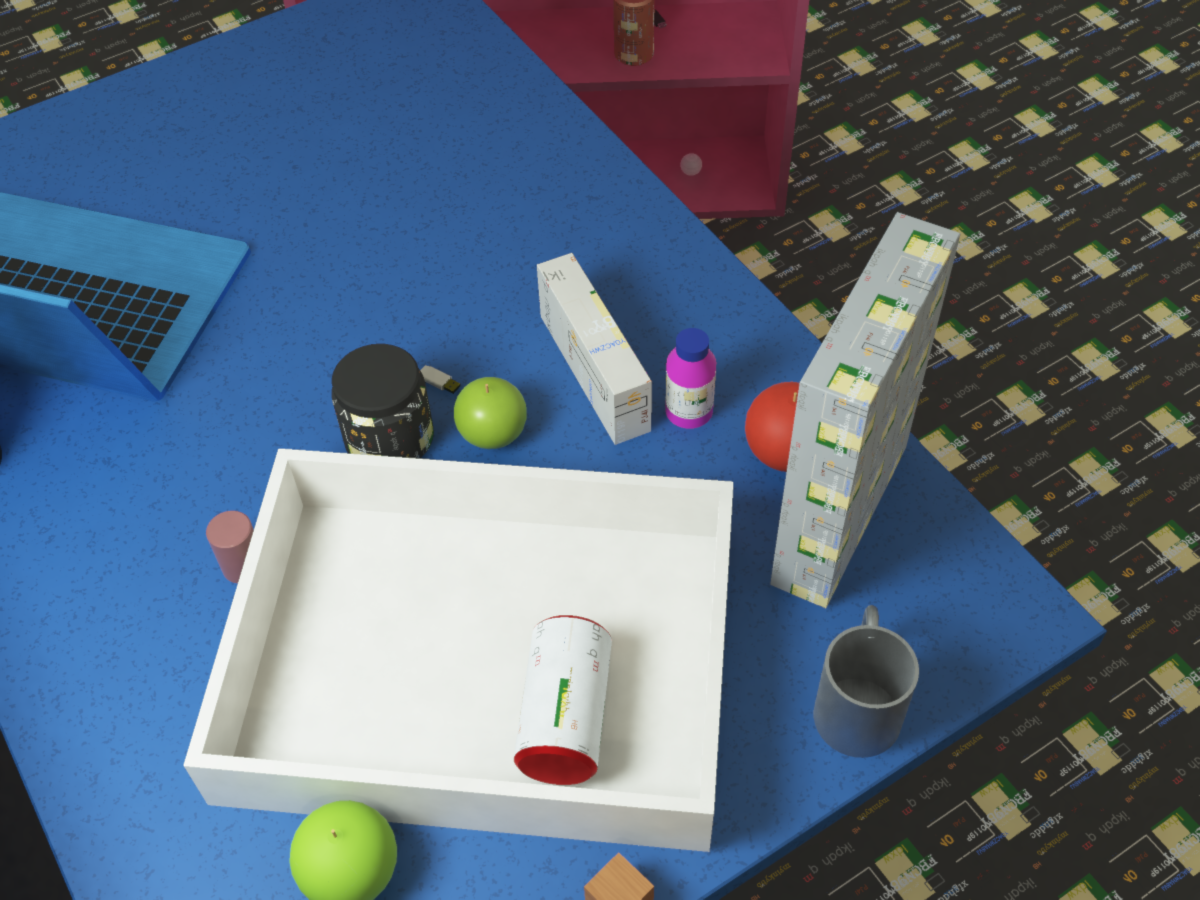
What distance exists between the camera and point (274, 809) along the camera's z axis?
1119 millimetres

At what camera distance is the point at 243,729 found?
1162 mm

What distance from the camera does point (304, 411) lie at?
136.5 centimetres

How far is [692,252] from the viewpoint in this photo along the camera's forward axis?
148.2cm

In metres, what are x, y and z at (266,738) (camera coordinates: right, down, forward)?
(-0.273, 0.236, 1.157)

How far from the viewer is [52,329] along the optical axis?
125.0 cm

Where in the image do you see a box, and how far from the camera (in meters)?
(595, 349), 1.303 meters

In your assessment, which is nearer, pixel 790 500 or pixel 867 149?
pixel 790 500

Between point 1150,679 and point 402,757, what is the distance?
1275 millimetres

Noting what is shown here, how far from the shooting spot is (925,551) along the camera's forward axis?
125.5 cm

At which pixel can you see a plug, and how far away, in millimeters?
(439, 379), 1375 millimeters

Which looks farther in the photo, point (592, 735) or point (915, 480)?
point (915, 480)

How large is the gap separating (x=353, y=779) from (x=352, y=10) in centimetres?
105.2

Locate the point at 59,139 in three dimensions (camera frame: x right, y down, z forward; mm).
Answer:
(-616, -354, 1609)

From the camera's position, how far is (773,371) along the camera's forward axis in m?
1.382

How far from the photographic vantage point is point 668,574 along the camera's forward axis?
1243 mm

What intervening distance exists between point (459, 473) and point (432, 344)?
0.229 m

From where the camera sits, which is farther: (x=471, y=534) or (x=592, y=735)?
(x=471, y=534)

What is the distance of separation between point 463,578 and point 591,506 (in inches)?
5.10
